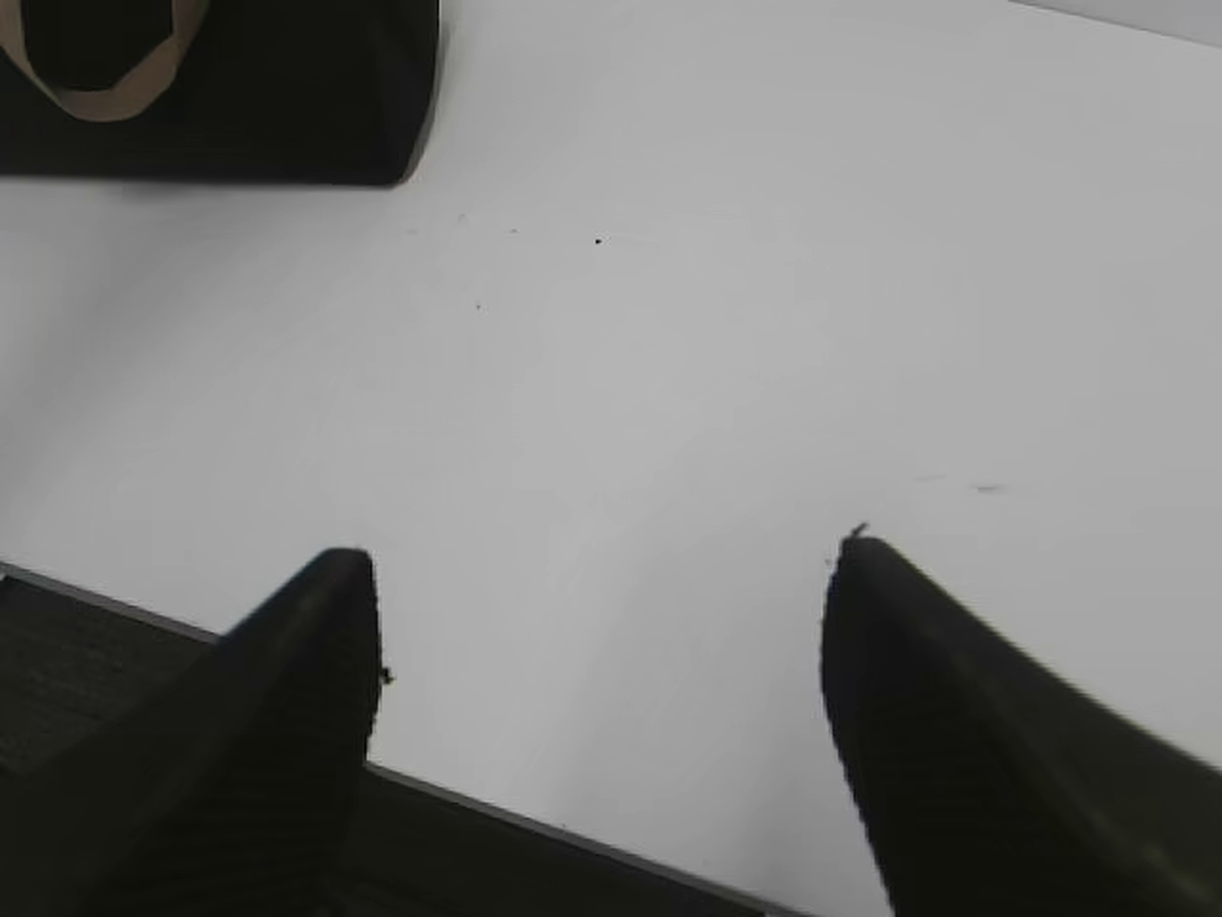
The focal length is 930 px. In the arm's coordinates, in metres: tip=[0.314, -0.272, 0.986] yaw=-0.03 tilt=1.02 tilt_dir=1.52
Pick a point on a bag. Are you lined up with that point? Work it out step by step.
Bag: at (228, 94)
Where the gripper would land if lowered vertically: (574, 883)
Gap right in the picture ≈ -0.170 m
Gap up in the picture ≈ 0.342 m
Picture right, in the arm's axes = (cos(yaw), sin(yaw)) = (cos(-0.03), sin(-0.03)) = (1.000, -0.030)
Picture up, in the arm's axes = (-sin(yaw), cos(yaw)) = (0.030, 1.000)
Move = gap right * picture right + gap up * picture up = -0.170 * (1.000, -0.030) + 0.342 * (0.030, 1.000) = (-0.160, 0.347) m
Target = tip + move = (0.314, -0.272) + (-0.160, 0.347) = (0.154, 0.075) m
Distance to move = sqrt((-0.160)^2 + 0.347^2) = 0.382 m
Lined up (within 0.02 m)? 0.382 >= 0.02, so no
